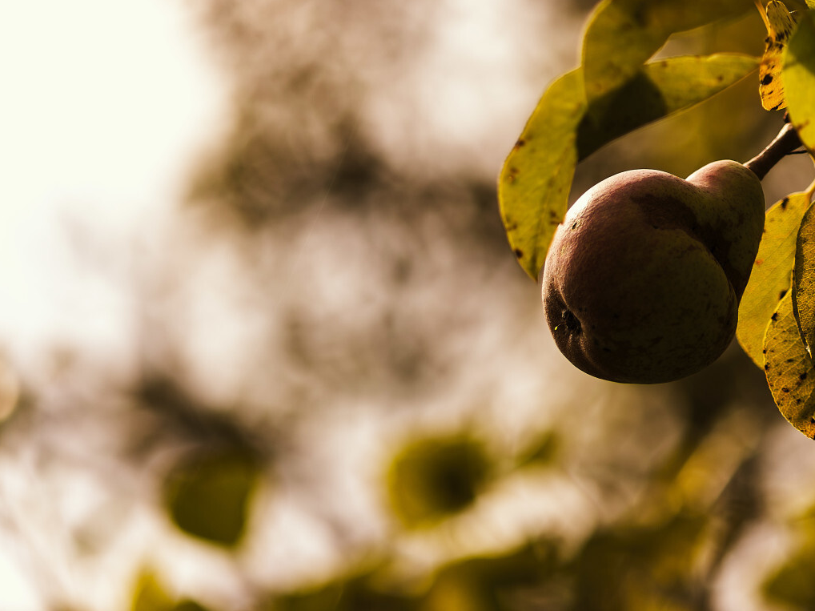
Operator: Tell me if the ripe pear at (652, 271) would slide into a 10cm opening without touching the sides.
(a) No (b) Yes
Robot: (b) Yes
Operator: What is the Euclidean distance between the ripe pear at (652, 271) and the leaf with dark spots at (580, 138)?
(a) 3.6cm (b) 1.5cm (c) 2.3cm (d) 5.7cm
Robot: (d) 5.7cm
